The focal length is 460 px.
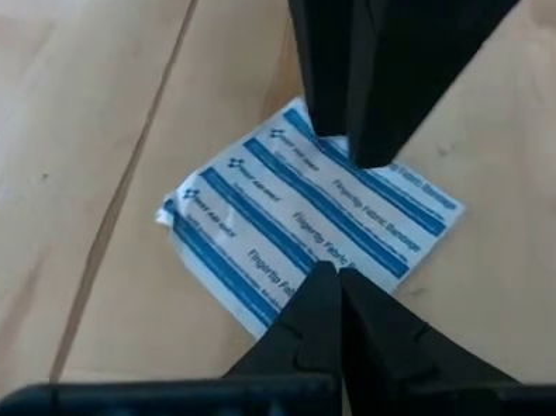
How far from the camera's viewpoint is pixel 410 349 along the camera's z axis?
6.6 centimetres

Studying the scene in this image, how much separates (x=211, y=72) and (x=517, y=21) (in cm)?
11.6

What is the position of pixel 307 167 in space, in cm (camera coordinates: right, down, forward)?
(0.8, -1.1, 12.9)

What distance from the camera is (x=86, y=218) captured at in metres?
0.119

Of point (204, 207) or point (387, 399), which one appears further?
point (204, 207)

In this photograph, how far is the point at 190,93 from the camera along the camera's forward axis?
142 millimetres

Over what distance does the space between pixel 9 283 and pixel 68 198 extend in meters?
0.025

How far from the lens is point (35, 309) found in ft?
0.352

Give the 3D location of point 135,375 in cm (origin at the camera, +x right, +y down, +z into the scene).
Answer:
(-3.1, 3.7, 10.1)

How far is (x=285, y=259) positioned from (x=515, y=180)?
72 millimetres

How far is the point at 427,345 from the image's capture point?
0.221 feet

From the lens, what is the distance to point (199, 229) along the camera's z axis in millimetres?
118

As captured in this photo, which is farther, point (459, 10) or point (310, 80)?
point (310, 80)

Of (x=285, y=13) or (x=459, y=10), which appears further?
(x=285, y=13)

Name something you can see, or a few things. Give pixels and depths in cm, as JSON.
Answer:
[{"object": "blue-and-white striped packet", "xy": [311, 218], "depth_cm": 12.1}]

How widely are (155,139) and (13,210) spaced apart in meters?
0.041

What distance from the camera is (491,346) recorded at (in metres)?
0.105

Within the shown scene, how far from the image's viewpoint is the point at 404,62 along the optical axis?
0.090m
